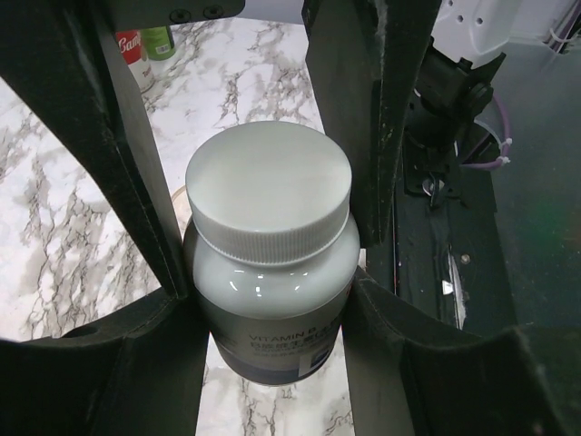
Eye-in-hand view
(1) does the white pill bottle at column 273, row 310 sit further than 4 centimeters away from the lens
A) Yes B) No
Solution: A) Yes
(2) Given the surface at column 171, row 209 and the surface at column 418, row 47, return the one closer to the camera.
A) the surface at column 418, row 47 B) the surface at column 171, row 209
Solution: A) the surface at column 418, row 47
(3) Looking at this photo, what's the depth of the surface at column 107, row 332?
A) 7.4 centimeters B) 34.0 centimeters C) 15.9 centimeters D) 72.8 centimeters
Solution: A) 7.4 centimeters
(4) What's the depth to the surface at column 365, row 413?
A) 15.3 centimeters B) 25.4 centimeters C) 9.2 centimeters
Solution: C) 9.2 centimeters
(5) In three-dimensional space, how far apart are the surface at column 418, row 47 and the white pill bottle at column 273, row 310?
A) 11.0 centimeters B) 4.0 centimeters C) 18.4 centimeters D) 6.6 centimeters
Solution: D) 6.6 centimeters
